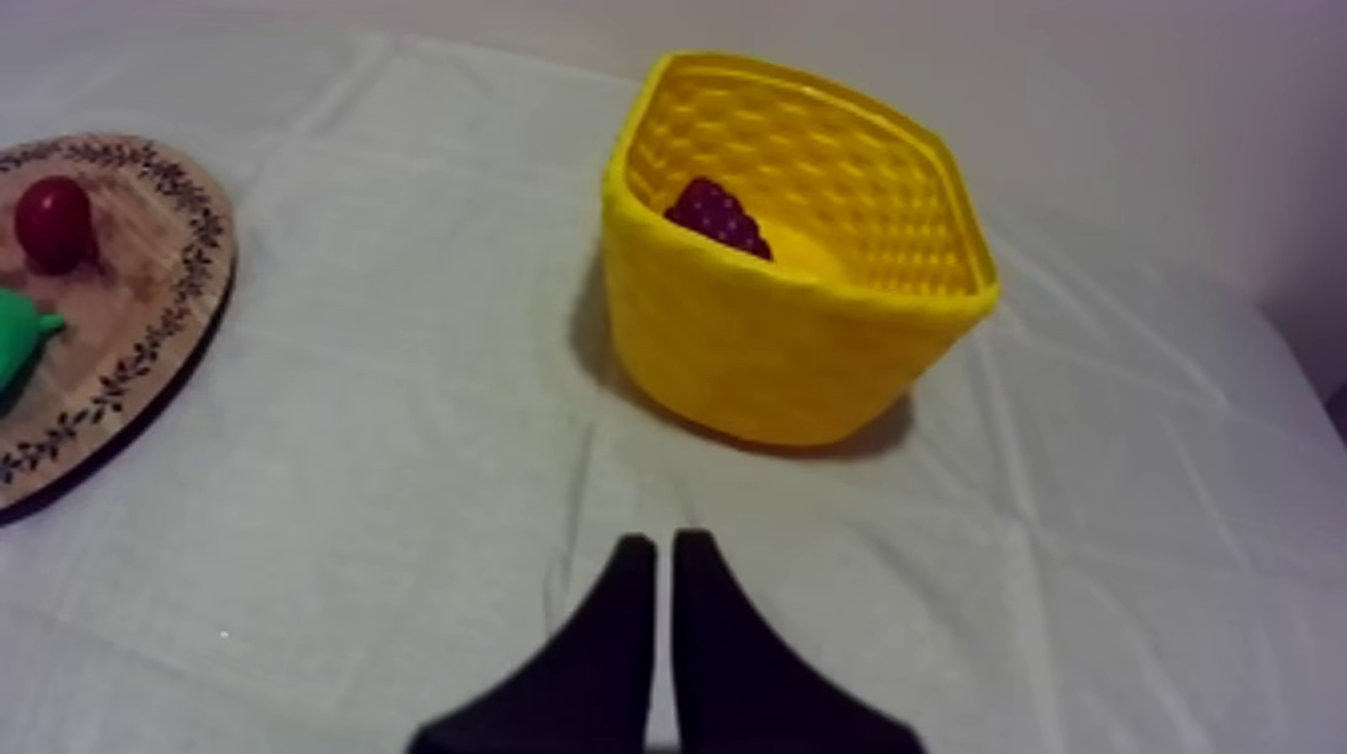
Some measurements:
For someone standing behind the camera and looking the same way, is the grey-white cloth at [361, 502] to their right or left?
Answer: left
Would turning the camera left swing it toward or away from the wooden board at [141, 301]?
Answer: toward
